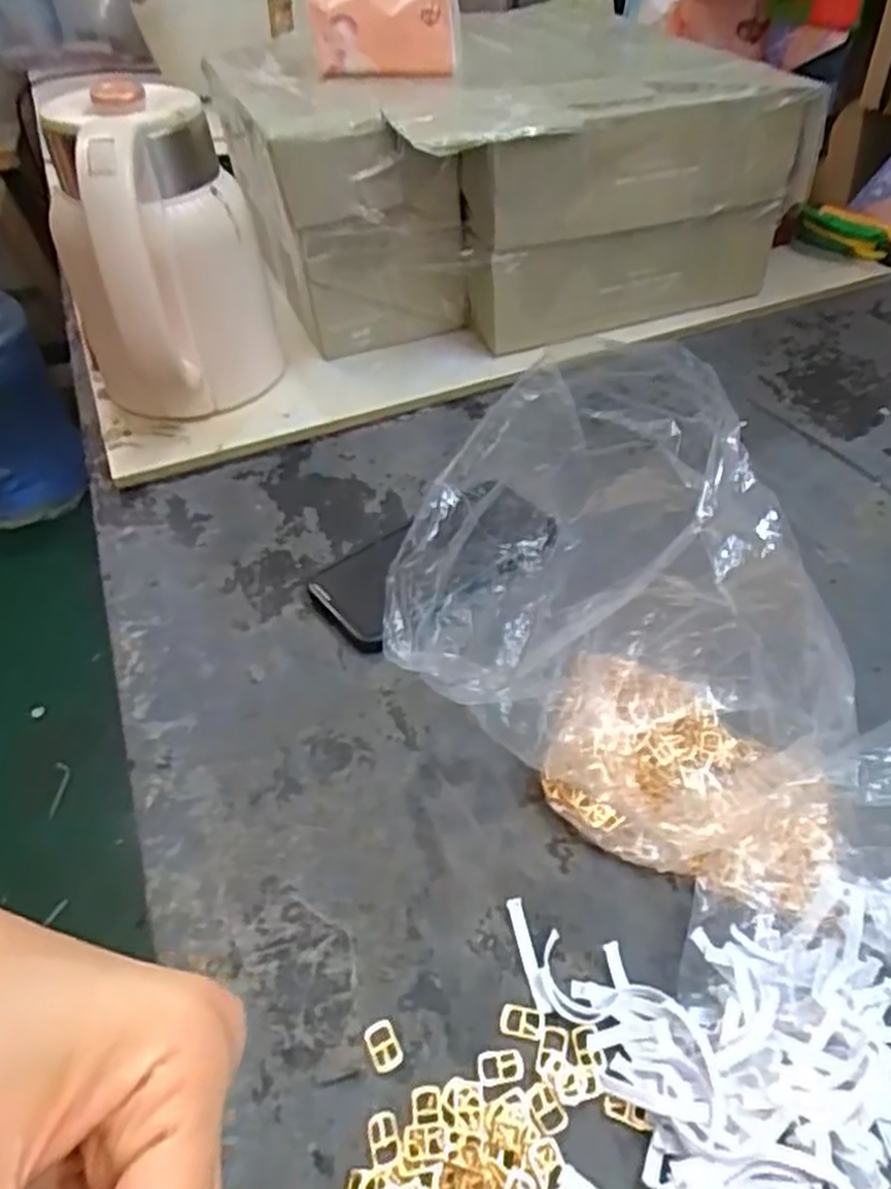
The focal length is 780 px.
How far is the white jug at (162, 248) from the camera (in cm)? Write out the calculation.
Endpoints: (100, 76), (214, 413)
Real span ≈ 27.7 cm
Span in the image = √((214 − 100)² + (413 − 76)²) = 356 px
Distance from the camera = focal length × real span / span in the image = 780 × 27.7 / 356 = 60.7 cm
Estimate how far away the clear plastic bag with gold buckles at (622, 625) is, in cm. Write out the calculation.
Endpoints: (639, 342), (643, 868)
Real span ≈ 23.3 cm
Span in the image = √((643 − 639)² + (868 − 342)²) = 526 px
Distance from the camera = focal length × real span / span in the image = 780 × 23.3 / 526 = 34.6 cm
